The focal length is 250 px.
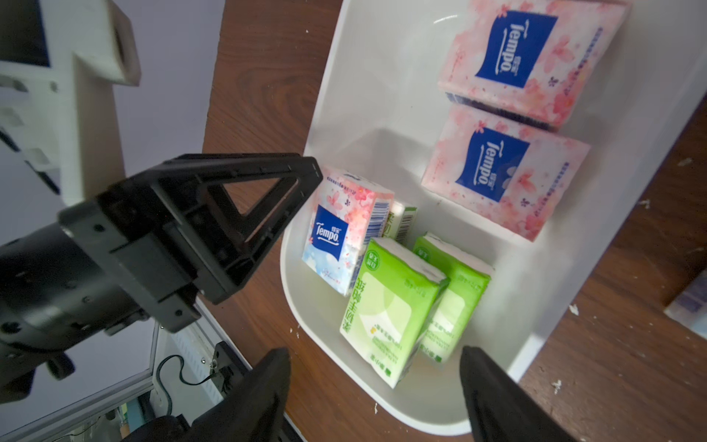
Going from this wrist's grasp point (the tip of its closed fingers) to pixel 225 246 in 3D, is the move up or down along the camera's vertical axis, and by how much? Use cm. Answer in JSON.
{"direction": "up", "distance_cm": 3.9}

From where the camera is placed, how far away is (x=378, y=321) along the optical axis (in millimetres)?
159

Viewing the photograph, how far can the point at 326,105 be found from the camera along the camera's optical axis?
0.583 ft

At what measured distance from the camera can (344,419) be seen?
0.254m

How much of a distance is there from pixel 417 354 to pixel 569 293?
10.2cm

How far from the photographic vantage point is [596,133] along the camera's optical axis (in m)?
0.142

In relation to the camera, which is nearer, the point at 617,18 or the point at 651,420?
the point at 617,18

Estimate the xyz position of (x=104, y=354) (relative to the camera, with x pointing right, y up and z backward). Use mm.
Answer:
(-484, -230, -462)

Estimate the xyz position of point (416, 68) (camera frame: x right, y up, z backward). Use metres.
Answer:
(0.041, 0.110, -0.191)

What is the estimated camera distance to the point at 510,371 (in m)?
0.117

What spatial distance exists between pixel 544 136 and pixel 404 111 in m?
0.100

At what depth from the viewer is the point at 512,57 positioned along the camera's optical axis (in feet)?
0.445

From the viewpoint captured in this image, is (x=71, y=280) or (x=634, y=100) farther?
(x=634, y=100)

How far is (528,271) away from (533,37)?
0.126 m

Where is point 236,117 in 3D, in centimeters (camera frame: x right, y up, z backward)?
(-16.7, 12.8, -32.5)

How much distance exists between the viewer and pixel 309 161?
0.163m

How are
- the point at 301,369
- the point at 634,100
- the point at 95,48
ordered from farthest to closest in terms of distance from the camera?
1. the point at 301,369
2. the point at 634,100
3. the point at 95,48

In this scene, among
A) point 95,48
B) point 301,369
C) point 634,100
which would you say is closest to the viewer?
point 95,48

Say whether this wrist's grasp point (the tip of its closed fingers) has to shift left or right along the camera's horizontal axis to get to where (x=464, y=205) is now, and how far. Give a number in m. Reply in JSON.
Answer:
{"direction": "right", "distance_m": 0.058}

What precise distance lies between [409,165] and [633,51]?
0.133 metres

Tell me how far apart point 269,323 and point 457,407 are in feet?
0.793

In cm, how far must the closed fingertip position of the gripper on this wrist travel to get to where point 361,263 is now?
8.4

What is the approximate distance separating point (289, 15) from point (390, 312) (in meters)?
0.297

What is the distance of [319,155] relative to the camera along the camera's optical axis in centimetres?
18.9

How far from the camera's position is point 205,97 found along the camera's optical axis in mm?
400

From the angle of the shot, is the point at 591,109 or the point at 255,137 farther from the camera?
the point at 255,137

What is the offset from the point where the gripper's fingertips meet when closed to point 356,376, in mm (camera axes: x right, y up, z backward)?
(-9, -43, -67)
